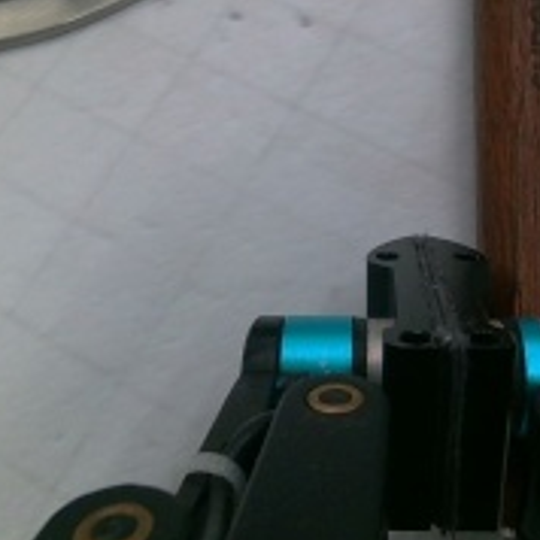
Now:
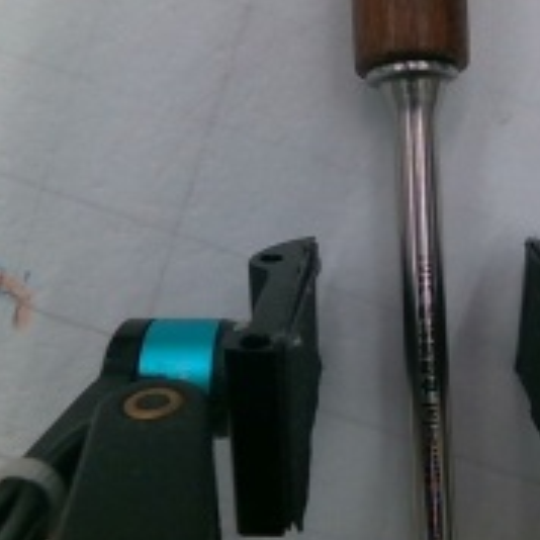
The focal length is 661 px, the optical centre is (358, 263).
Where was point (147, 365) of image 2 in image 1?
on the gripper
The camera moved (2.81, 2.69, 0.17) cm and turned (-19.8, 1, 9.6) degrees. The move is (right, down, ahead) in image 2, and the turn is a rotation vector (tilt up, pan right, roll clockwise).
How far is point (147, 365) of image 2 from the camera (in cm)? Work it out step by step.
Same point in image 1: it moves with the camera, so can't triangulate
Depth ≈ 7.4 cm
